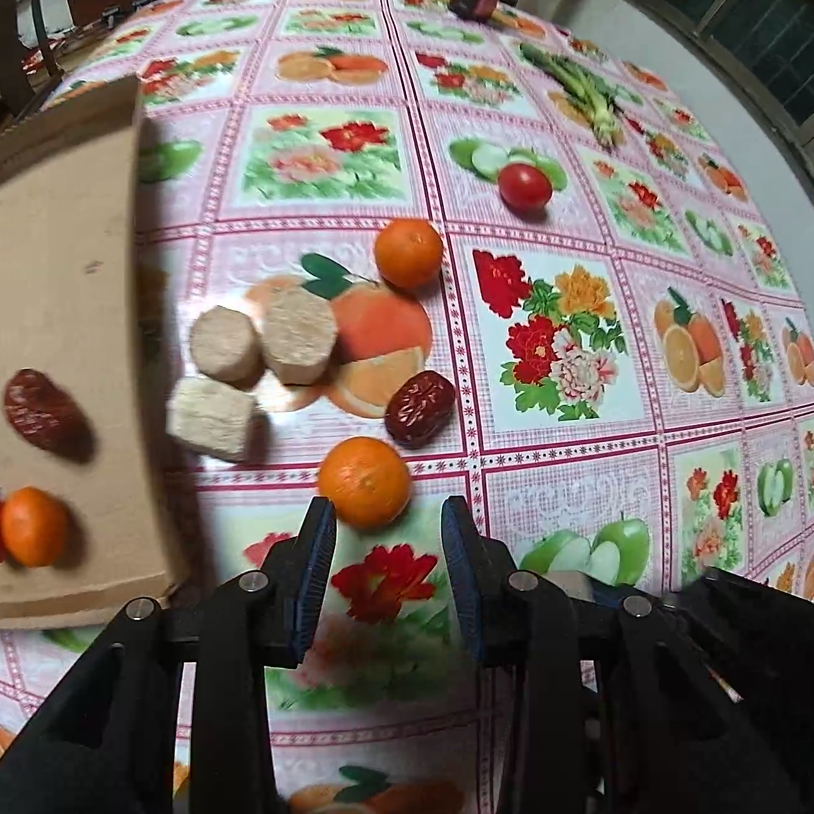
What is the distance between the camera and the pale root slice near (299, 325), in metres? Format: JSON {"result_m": 0.143}
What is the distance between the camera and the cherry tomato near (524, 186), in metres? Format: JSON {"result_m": 0.183}
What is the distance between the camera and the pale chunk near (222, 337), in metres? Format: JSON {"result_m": 0.139}
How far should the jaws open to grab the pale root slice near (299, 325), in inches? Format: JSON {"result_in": 1.1}
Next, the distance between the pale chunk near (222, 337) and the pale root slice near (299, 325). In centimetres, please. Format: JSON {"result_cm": 3.1}
